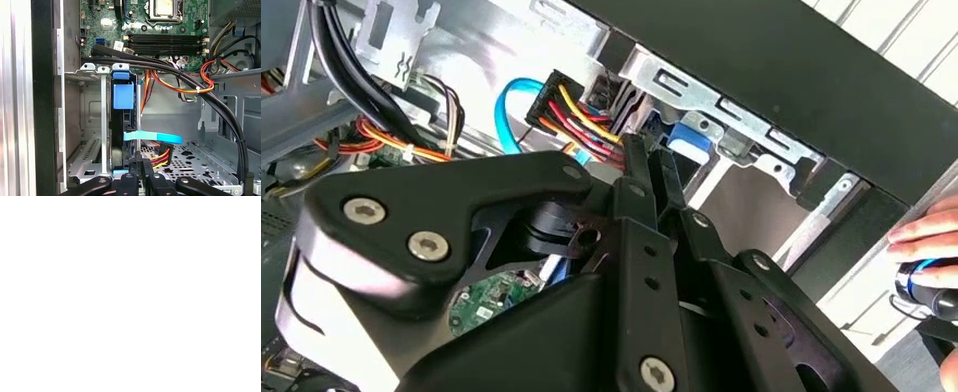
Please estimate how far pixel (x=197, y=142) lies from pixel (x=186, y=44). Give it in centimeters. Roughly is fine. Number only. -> 20
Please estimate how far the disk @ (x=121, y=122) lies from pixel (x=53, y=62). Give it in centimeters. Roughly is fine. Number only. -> 9
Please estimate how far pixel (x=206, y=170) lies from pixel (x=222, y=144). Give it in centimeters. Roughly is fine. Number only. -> 7
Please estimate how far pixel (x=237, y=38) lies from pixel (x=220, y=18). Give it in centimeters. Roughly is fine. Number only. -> 7
